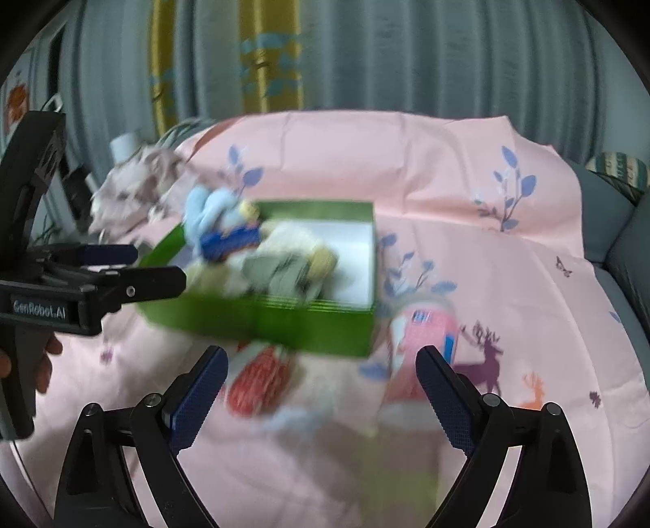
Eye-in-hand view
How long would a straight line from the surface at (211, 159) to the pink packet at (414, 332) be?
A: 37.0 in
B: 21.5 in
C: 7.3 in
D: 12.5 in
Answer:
B
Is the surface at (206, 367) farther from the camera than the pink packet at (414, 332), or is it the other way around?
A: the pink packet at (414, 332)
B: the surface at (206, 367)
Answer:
A
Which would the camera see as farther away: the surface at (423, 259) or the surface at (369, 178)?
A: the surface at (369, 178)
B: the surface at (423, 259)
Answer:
A
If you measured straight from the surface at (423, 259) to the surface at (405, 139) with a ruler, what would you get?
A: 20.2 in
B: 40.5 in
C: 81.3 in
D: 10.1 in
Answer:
D
